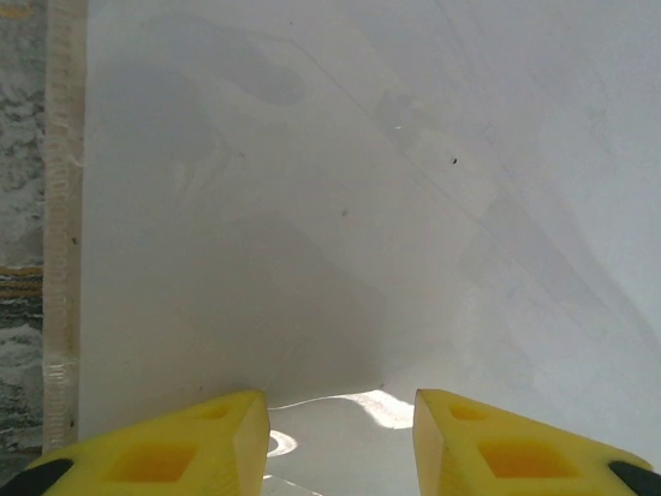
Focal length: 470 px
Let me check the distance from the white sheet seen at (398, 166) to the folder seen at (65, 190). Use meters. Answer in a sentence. distance from the white sheet seen at (398, 166) to the folder seen at (65, 190) is roughly 0.058 m
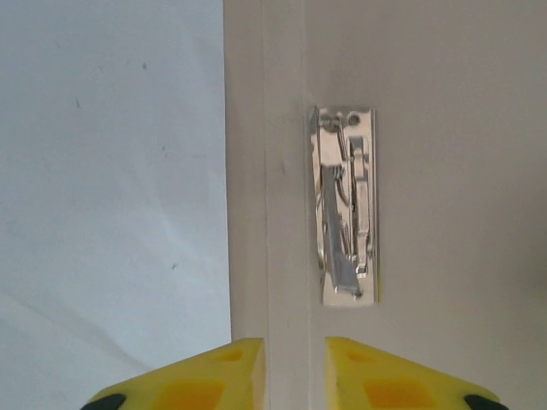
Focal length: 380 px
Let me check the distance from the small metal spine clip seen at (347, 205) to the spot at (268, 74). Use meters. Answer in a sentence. distance from the small metal spine clip seen at (347, 205) to the spot at (268, 74) is roughly 0.077 m
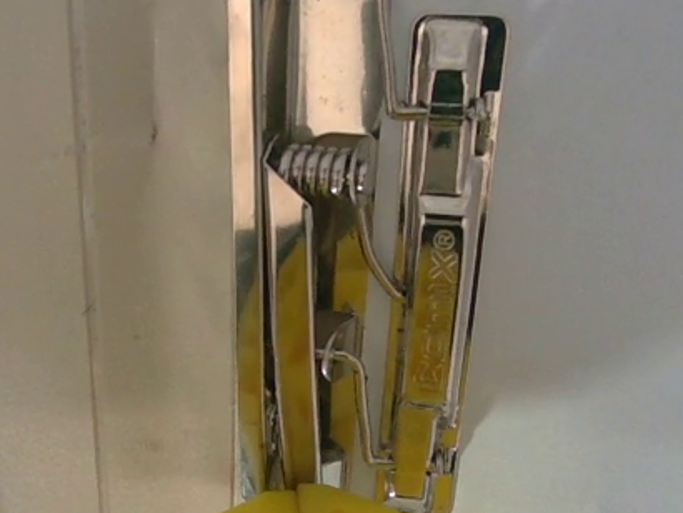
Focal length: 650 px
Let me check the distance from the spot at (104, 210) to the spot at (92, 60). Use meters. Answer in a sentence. distance from the spot at (104, 210) to the spot at (92, 60) is roughly 0.018 m
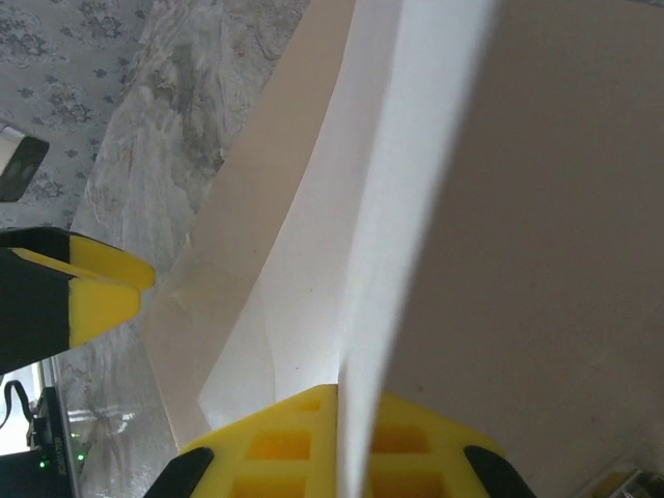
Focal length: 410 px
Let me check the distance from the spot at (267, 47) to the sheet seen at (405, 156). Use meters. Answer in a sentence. distance from the spot at (267, 47) to the sheet seen at (405, 156) is roughly 0.164 m
